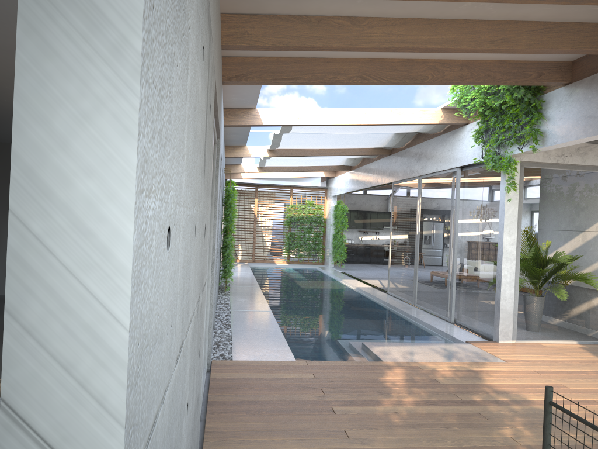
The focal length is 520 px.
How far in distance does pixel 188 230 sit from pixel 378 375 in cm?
454

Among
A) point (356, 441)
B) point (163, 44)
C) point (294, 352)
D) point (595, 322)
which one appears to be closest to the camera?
point (163, 44)

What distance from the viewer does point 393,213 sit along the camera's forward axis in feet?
41.0

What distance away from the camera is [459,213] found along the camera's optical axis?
9153 millimetres

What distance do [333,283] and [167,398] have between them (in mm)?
13897

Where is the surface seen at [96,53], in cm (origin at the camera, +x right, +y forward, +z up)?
(-23, 60, 20)

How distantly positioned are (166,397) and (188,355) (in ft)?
2.30

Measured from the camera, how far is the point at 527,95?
21.5 feet

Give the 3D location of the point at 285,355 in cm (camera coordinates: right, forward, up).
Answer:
(-17, 632, -159)

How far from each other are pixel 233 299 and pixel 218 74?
24.1 ft

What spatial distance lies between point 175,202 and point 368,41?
3.98 meters

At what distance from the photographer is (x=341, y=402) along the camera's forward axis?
4.68m

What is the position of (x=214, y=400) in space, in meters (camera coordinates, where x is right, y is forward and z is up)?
(-0.75, 4.58, -1.56)

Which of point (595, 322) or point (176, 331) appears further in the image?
point (595, 322)

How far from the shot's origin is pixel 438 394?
16.5ft

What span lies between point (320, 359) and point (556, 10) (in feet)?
14.9

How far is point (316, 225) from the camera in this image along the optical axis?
2058 centimetres

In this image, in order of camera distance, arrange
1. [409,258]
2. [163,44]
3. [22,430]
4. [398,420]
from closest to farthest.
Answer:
[22,430], [163,44], [398,420], [409,258]

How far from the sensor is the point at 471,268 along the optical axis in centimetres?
863

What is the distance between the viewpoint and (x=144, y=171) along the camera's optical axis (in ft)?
2.17

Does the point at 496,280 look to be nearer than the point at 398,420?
No

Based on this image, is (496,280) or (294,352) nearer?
(294,352)

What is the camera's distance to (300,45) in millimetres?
4534
